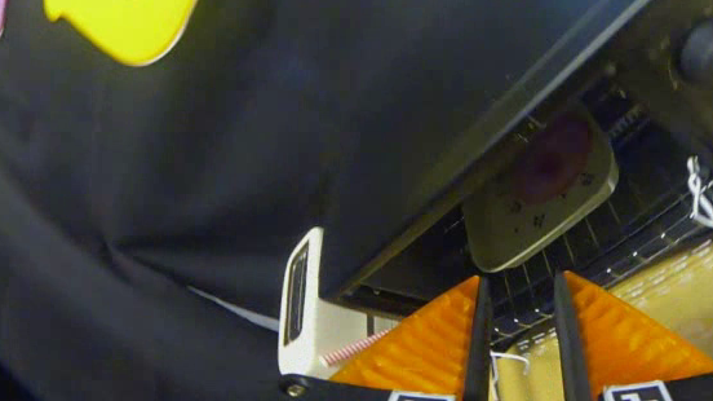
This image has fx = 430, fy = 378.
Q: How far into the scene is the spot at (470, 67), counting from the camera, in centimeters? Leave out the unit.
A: 21.9
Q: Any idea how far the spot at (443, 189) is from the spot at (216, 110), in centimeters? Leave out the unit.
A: 43.0
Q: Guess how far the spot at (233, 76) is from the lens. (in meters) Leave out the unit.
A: 0.497
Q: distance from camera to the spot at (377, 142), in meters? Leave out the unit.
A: 0.321
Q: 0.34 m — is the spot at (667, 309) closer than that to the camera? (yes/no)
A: Yes
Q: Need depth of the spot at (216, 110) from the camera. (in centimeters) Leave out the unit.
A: 53.7
